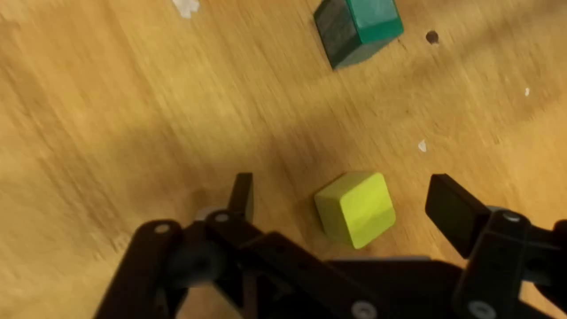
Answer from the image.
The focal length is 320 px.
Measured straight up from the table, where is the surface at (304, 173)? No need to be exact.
0 centimetres
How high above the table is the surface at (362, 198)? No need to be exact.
4 centimetres
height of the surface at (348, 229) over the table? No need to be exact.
4 centimetres
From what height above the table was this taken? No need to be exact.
19 centimetres
